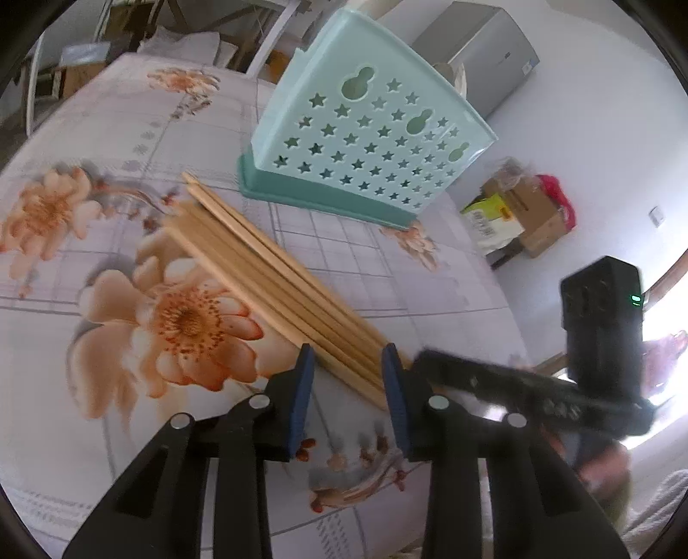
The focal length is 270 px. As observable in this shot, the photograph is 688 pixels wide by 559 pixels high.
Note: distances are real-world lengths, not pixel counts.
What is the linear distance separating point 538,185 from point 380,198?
51.89 inches

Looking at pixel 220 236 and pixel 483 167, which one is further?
pixel 483 167

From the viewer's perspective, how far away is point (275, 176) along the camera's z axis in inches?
6.47

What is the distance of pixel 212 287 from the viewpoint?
0.119m

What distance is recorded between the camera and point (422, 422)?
0.206 ft

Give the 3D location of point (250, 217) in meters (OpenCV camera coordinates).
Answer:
(-0.061, -0.047, 0.160)

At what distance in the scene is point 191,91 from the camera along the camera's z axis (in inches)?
8.30

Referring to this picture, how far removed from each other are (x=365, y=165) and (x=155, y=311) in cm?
16.7

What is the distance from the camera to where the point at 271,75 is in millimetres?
1122

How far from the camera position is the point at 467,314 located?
0.833ft

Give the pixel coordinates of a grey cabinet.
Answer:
(486, 59)

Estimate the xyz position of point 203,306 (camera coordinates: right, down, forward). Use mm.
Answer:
(-66, 8, 111)

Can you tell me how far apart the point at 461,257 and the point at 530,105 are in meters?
1.889

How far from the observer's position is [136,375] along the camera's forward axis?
0.076 metres

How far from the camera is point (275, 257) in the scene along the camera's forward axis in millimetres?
148

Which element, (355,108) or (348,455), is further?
(355,108)

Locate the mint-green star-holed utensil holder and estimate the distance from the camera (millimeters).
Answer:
(366, 142), 163 millimeters

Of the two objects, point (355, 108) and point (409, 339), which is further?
point (409, 339)

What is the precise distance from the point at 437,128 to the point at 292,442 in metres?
0.209
